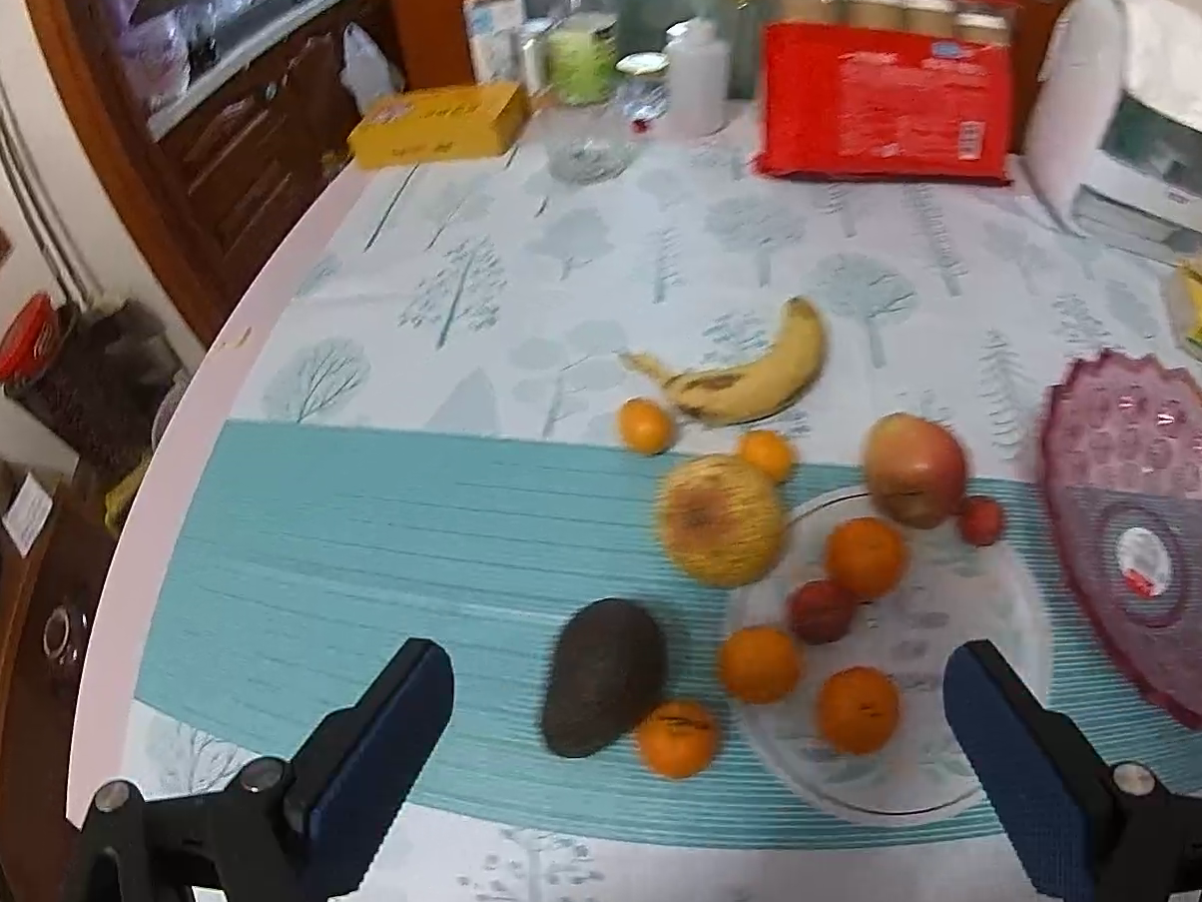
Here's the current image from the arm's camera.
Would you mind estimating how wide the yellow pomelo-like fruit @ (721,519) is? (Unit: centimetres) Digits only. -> 6.6
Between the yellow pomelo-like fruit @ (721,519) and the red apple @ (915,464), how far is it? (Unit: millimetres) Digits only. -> 115
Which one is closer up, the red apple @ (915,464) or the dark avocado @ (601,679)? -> dark avocado
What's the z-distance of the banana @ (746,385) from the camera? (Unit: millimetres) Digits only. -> 379
